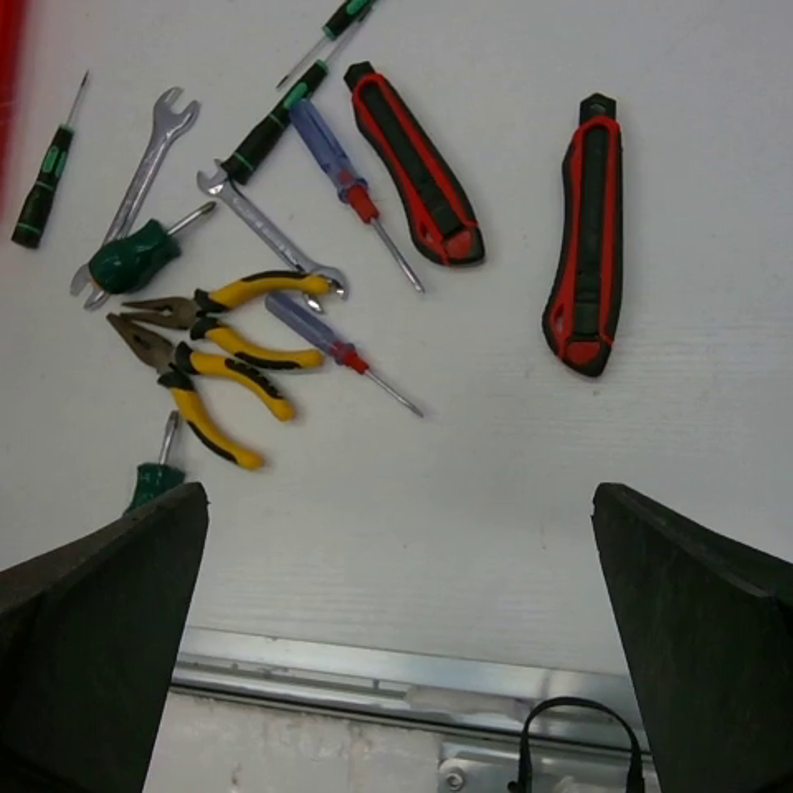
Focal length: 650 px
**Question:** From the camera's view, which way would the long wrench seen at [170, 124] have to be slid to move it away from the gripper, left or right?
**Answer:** Left.

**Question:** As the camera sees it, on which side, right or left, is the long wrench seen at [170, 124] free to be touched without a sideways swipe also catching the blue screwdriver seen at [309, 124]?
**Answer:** Left.

